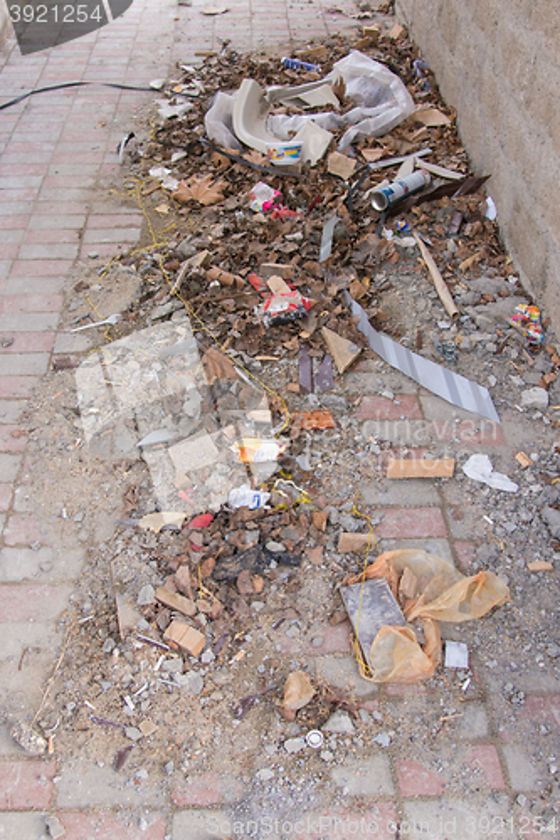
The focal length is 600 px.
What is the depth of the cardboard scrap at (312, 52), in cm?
644.1
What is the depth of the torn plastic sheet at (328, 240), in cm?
425.0
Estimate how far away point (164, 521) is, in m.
2.922
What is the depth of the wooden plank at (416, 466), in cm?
311.9
